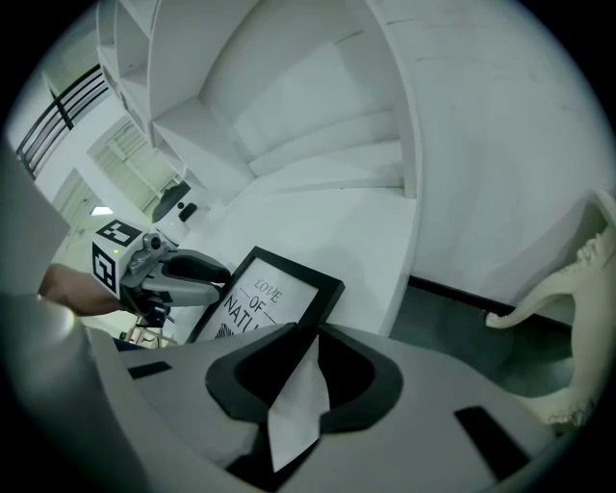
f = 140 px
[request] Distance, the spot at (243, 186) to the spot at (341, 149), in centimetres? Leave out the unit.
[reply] 51.3
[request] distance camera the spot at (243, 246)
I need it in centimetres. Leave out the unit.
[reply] 27.6
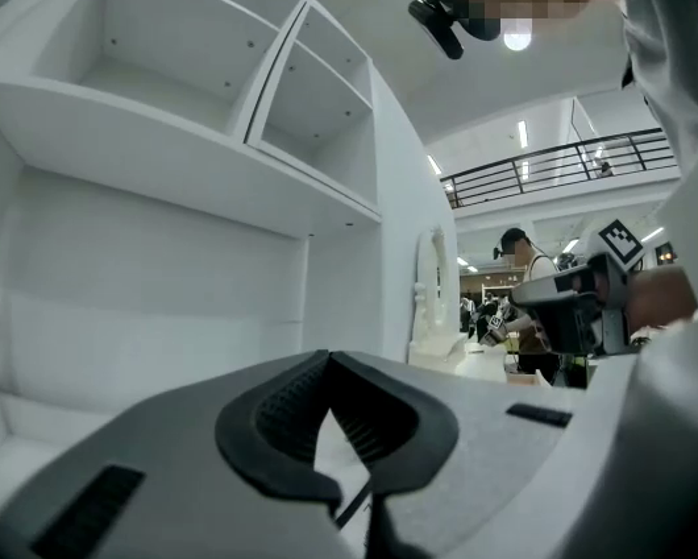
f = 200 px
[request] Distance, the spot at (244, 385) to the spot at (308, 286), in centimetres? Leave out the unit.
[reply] 46.8
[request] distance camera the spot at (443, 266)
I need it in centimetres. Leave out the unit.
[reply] 144.9
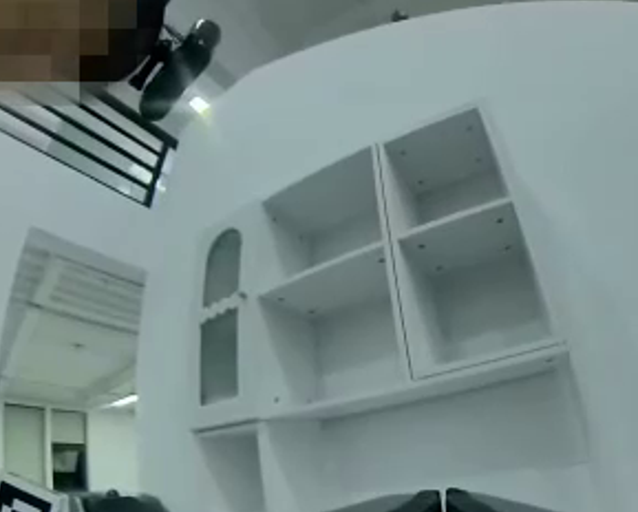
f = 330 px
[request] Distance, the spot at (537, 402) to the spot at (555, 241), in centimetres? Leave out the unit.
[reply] 42.2
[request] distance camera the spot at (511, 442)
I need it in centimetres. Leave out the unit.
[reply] 59.4
